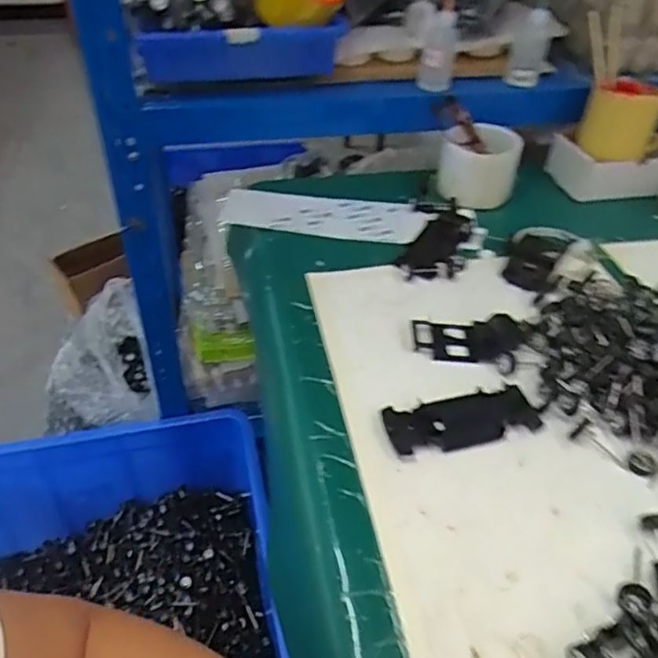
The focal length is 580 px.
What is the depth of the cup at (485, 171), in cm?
71.7
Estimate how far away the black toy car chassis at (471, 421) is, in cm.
47.0
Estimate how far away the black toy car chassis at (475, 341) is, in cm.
53.3
